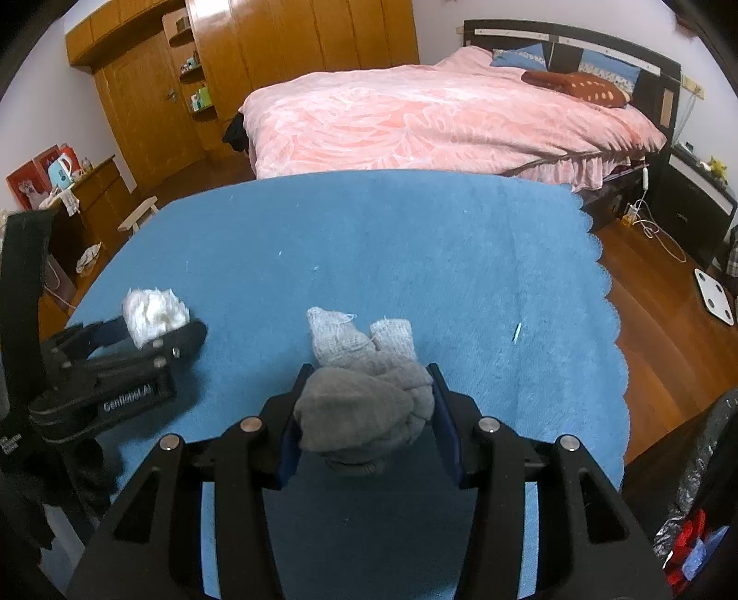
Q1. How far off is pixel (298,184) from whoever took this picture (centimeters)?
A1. 29.7 cm

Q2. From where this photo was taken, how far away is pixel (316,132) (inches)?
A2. 16.1 in

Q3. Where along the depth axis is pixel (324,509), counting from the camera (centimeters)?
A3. 9.8 cm

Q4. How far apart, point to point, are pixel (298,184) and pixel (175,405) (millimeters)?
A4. 258 mm

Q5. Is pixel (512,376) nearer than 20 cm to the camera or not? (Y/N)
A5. Y

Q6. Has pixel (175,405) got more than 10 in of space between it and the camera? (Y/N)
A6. N

